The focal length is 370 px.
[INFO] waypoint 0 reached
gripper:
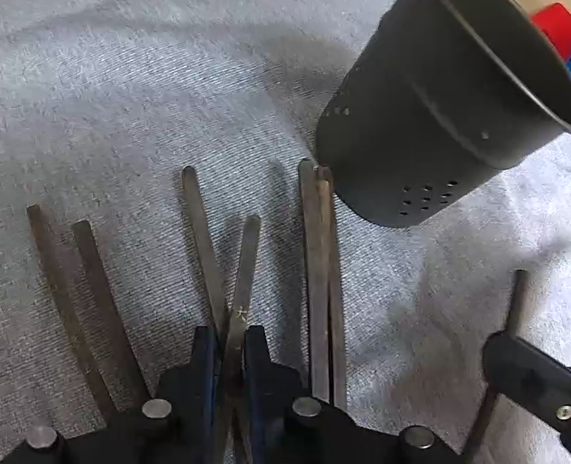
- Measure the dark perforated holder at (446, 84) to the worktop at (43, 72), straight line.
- The segment joining the dark perforated holder at (446, 84) and the worktop at (43, 72) has a length of 175 mm.
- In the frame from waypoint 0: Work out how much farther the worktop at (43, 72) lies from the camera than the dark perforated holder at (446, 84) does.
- From the viewpoint, the worktop at (43, 72) is farther than the dark perforated holder at (446, 84) by approximately 44 mm.
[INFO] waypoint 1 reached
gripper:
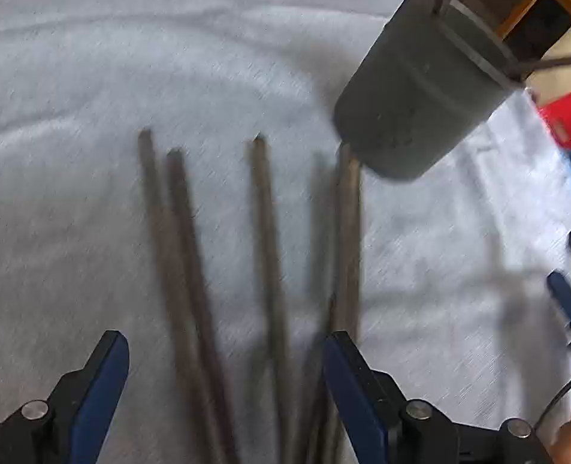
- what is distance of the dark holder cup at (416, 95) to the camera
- The z-distance from the camera to the dark holder cup at (416, 95) is 170 mm.
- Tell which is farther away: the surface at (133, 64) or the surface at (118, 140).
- Between the surface at (133, 64) and the surface at (118, 140), the greater distance from the camera belongs to the surface at (133, 64).
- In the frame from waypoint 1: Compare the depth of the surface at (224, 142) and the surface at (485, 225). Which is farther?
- When the surface at (224, 142) and the surface at (485, 225) are compared by camera distance, the farther is the surface at (485, 225).
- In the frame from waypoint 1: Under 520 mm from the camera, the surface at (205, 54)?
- Yes
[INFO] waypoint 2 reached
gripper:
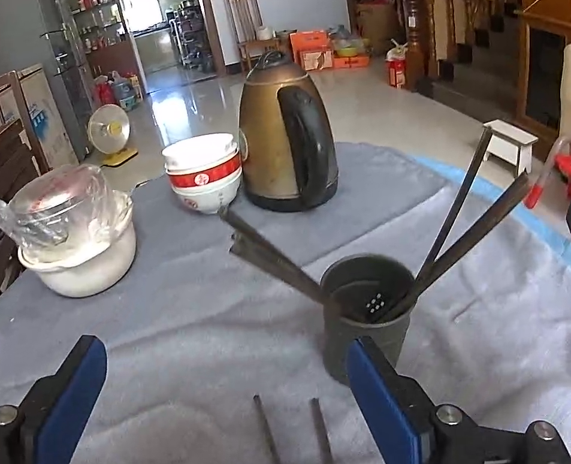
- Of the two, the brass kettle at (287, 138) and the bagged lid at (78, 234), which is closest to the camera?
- Of the brass kettle at (287, 138) and the bagged lid at (78, 234), the camera is closer to the bagged lid.
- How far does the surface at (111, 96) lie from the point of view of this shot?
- The surface at (111, 96) has a depth from the camera of 3503 mm.
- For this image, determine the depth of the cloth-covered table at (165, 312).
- The image puts the cloth-covered table at (165, 312) at a depth of 423 mm.
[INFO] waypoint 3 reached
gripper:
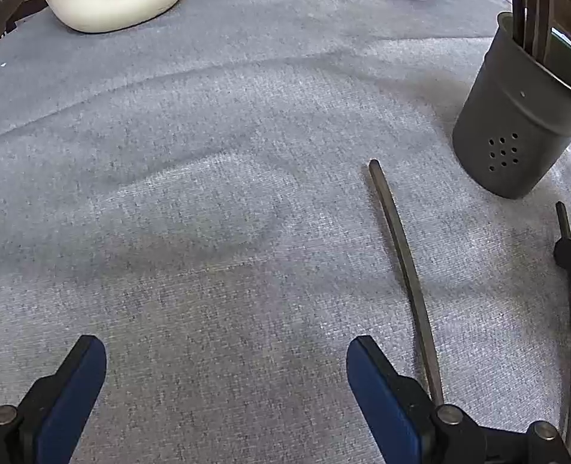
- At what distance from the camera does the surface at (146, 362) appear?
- The distance from the camera to the surface at (146, 362) is 158 mm.
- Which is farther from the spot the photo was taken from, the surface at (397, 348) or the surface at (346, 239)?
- Of the surface at (397, 348) and the surface at (346, 239), the more distant from the viewpoint is the surface at (346, 239).
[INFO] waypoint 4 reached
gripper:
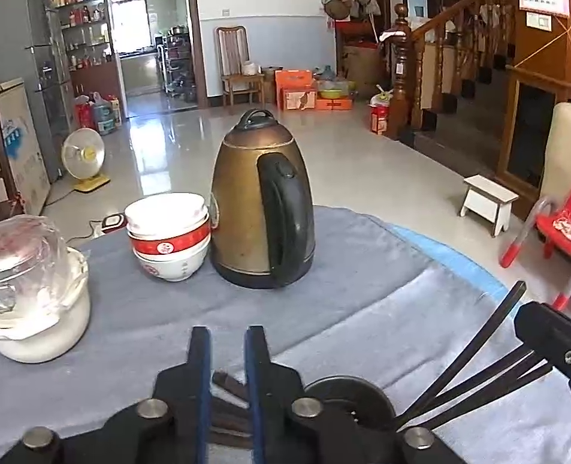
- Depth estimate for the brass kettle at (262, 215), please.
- By my estimate, the brass kettle at (262, 215) is 467 mm from the camera.
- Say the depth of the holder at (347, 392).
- The holder at (347, 392) lies at roughly 269 mm from the camera.
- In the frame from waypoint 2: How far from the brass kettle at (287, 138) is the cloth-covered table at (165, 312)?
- The 3D distance between the cloth-covered table at (165, 312) and the brass kettle at (287, 138) comes to 286 mm.
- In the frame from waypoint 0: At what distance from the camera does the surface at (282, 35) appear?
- The distance from the camera to the surface at (282, 35) is 194 mm.
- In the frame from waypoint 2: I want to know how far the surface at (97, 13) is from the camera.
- Along the camera's viewing axis, the surface at (97, 13) is 3383 mm out.
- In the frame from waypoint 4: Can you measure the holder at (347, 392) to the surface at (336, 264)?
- The holder at (347, 392) and the surface at (336, 264) sit about 312 mm from each other.
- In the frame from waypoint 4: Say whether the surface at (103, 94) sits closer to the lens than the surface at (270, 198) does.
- No
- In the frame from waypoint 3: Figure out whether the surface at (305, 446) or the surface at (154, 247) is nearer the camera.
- Comparing how far the surface at (154, 247) and the surface at (305, 446) are from the camera, the nearer is the surface at (305, 446).
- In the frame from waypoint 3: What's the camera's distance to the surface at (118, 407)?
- The range from the camera to the surface at (118, 407) is 146 mm.
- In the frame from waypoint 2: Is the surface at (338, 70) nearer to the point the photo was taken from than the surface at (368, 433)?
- No
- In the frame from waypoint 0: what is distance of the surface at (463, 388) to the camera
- Relative to the camera, the surface at (463, 388) sits at a depth of 160 mm.
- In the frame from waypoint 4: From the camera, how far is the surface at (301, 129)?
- In camera coordinates, the surface at (301, 129) has a depth of 3435 mm.
